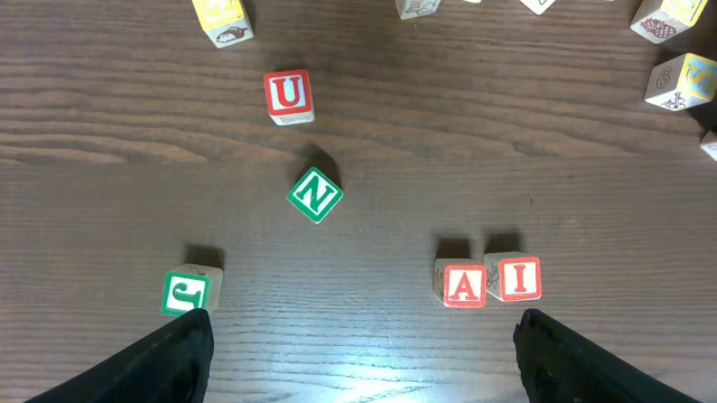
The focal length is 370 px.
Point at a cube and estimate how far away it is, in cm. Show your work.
Location: (459, 273)
Edge pixels: (434, 283), (485, 283)
Apparent size = 485 - 434 = 51 px
True size ≈ 3.7 cm
Depth = focal length * true size / apparent size = 370 * 3.7 / 51 = 26.8 cm
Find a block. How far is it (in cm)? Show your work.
Location: (193, 281)
Edge pixels: (165, 287), (219, 295)
Apparent size = sqrt((219 - 165)^2 + (295 - 287)^2) = 55 px
True size ≈ 3.7 cm
Depth = focal length * true size / apparent size = 370 * 3.7 / 55 = 24.9 cm
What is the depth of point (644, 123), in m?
0.296
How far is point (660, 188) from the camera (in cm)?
29.7
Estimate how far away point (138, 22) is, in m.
0.276
